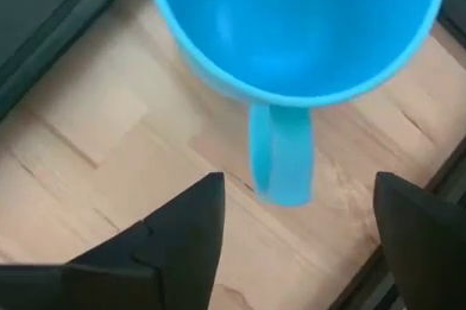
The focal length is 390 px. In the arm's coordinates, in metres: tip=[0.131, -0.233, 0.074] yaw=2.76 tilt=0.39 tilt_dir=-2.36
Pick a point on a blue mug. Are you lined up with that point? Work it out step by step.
Blue mug: pixel (291, 0)
Spot straight below the gripper: (296, 182)
Gap right in the image ≈ 0.016 m
Gap up in the image ≈ 0.076 m
Image right, in the arm's axes = (cos(yaw), sin(yaw)) = (cos(2.76), sin(2.76)) = (-0.928, 0.372)
Image up, in the arm's axes = (-sin(yaw), cos(yaw)) = (-0.372, -0.928)
Move = gap right · image right + gap up · image up = 0.016 · (-0.928, 0.372) + 0.076 · (-0.372, -0.928) = (-0.043, -0.065) m
Target = tip + move = (0.131, -0.233) + (-0.043, -0.065) = (0.088, -0.298) m
Length of the move = √((-0.043)² + (-0.065)²) = 0.078 m
Lined up (within 0.02 m)? 0.078 ≥ 0.02, so no
